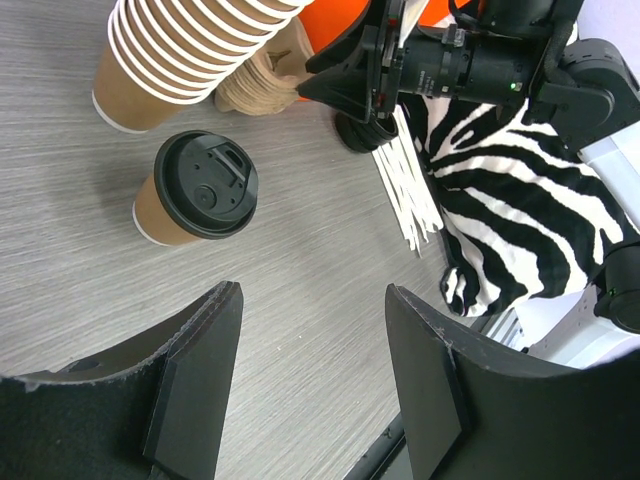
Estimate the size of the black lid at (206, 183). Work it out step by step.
Actual size ≈ 8.3 cm
Opposite edges: (206, 132), (206, 238)
Apparent size = 238 - 132 = 106 px
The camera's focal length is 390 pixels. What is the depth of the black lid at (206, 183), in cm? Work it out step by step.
Distance = focal length × actual size / apparent size = 390 × 8.3 / 106 = 30.5 cm
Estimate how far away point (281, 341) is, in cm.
44.1
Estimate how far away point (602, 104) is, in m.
0.294
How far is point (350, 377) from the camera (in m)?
0.503
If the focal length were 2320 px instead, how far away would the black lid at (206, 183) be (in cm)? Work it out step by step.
Distance = focal length × actual size / apparent size = 2320 × 8.3 / 106 = 181.7 cm
